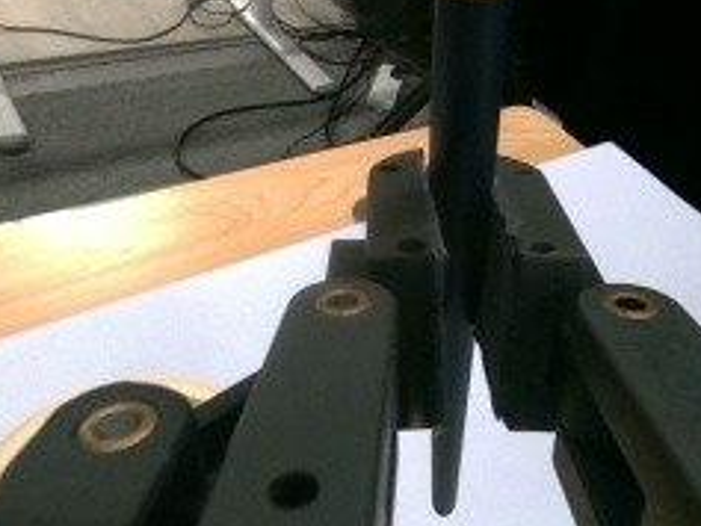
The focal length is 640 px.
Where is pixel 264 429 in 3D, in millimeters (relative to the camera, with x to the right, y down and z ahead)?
(-8, 16, 60)

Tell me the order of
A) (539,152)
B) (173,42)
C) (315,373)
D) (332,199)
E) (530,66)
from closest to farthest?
(315,373) → (332,199) → (539,152) → (530,66) → (173,42)

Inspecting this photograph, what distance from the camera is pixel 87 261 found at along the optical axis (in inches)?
15.89

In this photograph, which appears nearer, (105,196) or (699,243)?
(699,243)

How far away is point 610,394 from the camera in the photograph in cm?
6.8

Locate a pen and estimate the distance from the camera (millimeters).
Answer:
[465, 181], 99 millimeters

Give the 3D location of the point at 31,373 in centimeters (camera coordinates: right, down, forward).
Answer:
(-15.1, 5.3, 32.1)

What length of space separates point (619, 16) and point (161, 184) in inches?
40.23

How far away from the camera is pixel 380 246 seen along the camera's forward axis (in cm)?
8.8

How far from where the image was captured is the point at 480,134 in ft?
0.32

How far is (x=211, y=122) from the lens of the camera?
1.59 metres

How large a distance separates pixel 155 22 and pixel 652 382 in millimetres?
2018

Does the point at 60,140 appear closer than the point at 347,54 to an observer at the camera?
Yes

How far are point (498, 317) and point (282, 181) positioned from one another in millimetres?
409

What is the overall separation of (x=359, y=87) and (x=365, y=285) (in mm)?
1798

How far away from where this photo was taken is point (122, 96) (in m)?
1.60

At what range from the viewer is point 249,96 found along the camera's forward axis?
1708mm

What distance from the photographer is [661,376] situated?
0.211 ft
